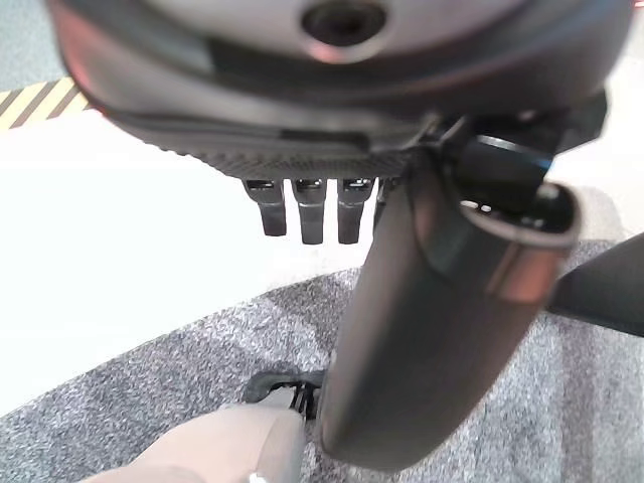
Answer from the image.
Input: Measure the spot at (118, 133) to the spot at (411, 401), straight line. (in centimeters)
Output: 64.2 centimeters.
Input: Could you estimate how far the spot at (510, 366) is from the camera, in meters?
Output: 0.498 meters.
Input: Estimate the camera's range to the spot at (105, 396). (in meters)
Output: 0.413 meters.
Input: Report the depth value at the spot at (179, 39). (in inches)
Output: 1.7 inches.
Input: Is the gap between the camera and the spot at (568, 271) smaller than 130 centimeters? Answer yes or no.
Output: Yes.
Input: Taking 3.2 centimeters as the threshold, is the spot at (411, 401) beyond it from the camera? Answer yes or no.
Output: Yes.
